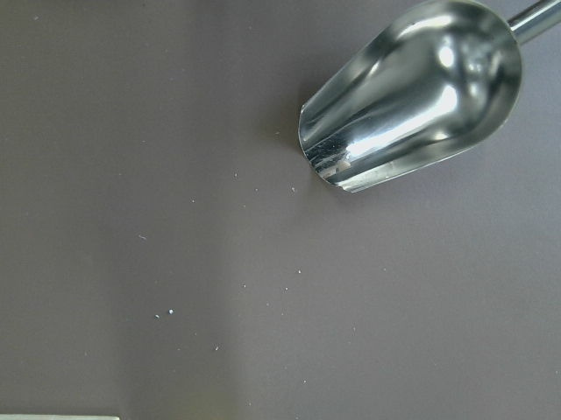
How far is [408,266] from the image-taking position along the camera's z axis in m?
0.310

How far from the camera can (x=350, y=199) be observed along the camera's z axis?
0.305 metres

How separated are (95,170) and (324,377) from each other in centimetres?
23.5

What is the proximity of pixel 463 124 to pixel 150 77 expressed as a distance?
0.223 metres

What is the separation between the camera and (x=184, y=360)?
313 mm

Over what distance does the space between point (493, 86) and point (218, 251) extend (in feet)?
0.732

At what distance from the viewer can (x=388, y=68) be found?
273 millimetres

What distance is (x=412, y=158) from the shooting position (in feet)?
0.926

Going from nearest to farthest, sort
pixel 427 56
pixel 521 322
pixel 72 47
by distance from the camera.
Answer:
pixel 427 56 → pixel 72 47 → pixel 521 322

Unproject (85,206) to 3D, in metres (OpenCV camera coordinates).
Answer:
(-0.146, -0.002, 0.301)

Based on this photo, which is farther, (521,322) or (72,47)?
(521,322)

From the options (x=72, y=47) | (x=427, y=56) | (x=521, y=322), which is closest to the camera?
(x=427, y=56)

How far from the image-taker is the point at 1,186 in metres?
0.299

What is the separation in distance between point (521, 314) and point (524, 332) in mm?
15

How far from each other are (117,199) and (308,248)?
0.147 m

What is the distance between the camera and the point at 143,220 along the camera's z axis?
0.994 feet

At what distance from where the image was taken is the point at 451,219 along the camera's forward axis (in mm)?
307

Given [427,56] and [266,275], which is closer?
[427,56]

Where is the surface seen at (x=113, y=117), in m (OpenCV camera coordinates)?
(-0.123, -0.067, 0.296)

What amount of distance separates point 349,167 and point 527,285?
0.169m

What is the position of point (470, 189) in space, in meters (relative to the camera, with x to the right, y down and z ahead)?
(0.142, -0.015, 0.306)

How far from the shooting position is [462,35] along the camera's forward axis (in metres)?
0.265
